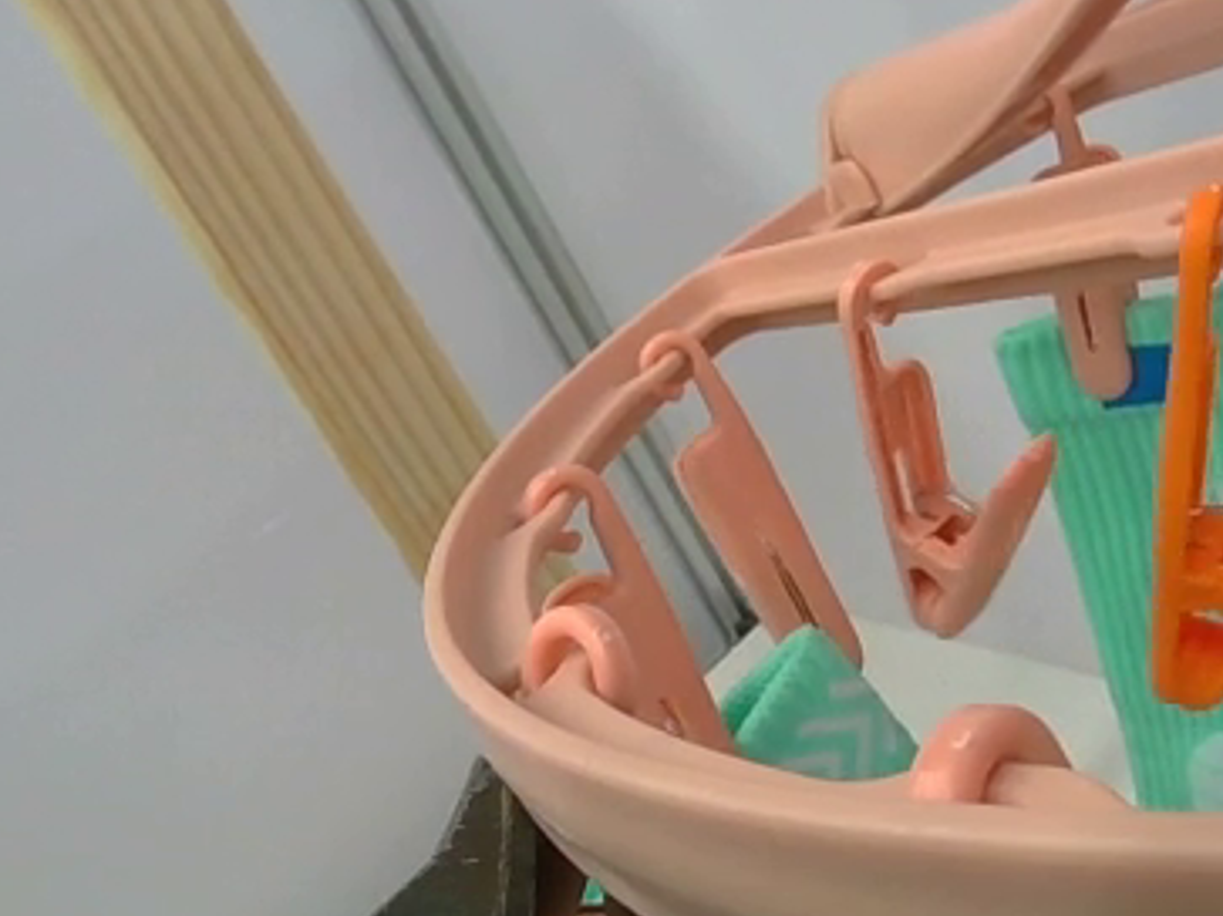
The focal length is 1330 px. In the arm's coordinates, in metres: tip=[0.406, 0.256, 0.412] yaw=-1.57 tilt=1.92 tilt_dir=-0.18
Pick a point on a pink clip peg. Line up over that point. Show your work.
Pink clip peg: at (951, 547)
Spot straight below the gripper: (607, 786)
Error right in the image ≈ 0.049 m
Error up in the image ≈ 0.089 m
Image right, in the arm's axes = (cos(yaw), sin(yaw)) = (cos(-1.57), sin(-1.57)) = (0.001, -1.000)
Image up, in the arm's axes = (-sin(yaw), cos(yaw)) = (1.000, 0.001)
Move = error right × image right + error up × image up = 0.049 × (0.001, -1.000) + 0.089 × (1.000, 0.001) = (0.089, -0.049) m
Goal = tip + move = (0.406, 0.256) + (0.089, -0.049) = (0.495, 0.207) m
Distance to move = √(0.089² + (-0.049)²) = 0.102 m
Lined up already (within 0.02 m)? 0.102 ≥ 0.02, so no
